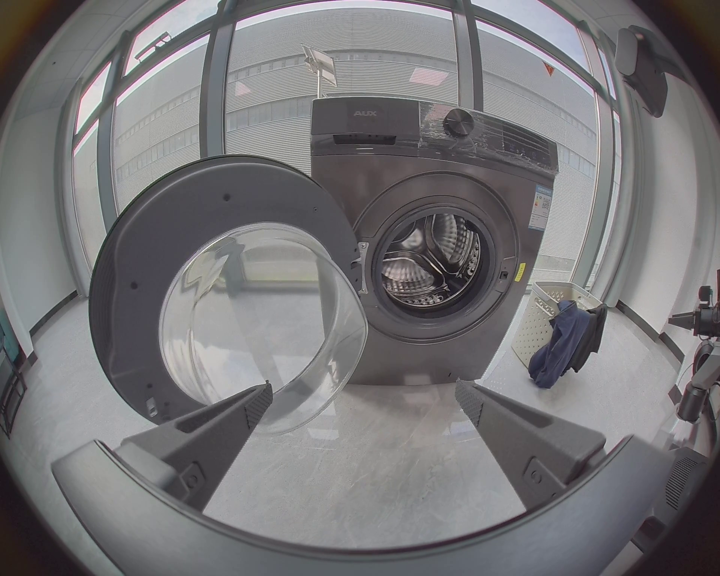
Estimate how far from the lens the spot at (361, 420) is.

About 56.0 centimetres

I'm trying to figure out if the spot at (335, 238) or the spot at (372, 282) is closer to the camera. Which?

The spot at (335, 238)

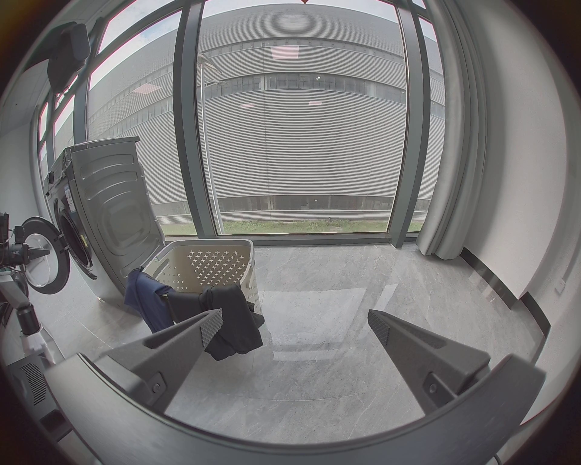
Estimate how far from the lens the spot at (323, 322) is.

About 62.8 centimetres

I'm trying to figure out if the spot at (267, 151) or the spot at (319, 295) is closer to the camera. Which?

The spot at (319, 295)

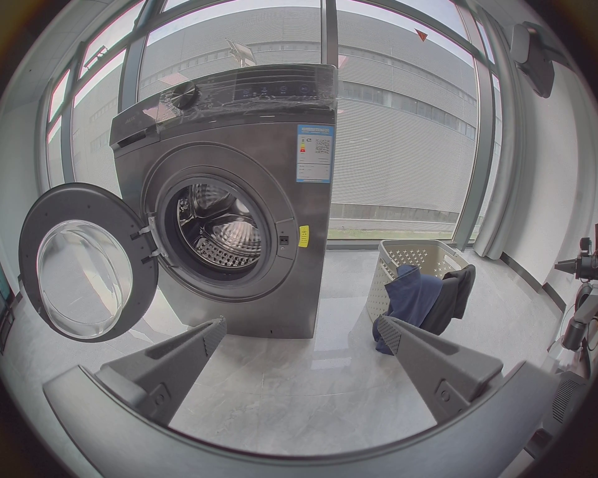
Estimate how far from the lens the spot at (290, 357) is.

About 53.4 centimetres

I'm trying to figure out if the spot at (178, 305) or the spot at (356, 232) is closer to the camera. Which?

The spot at (178, 305)

